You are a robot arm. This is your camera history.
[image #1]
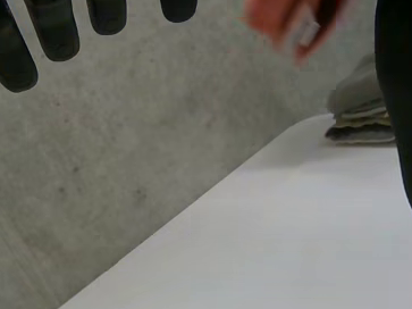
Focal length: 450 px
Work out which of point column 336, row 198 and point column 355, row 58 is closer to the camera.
point column 336, row 198

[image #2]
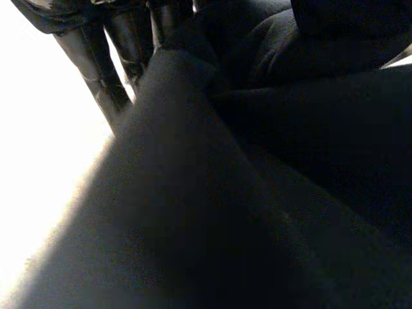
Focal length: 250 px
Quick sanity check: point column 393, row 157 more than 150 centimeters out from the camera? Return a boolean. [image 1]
false

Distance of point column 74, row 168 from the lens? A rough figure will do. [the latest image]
76 centimeters

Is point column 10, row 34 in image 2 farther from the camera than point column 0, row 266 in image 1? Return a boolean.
true

